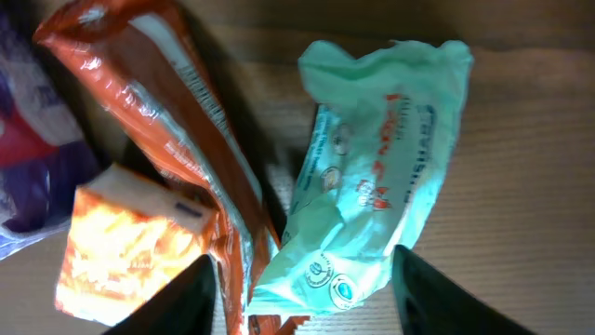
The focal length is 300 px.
Input: If someone at the camera is told to take the leftmost of the two, which do they pick, the green packet at (389, 94) or the red-orange packet at (118, 40)?
Output: the red-orange packet
Input: If this image were rotated 180 degrees, on which side of the green packet at (389, 94) would the red-orange packet at (118, 40) be, left or right?
Output: right
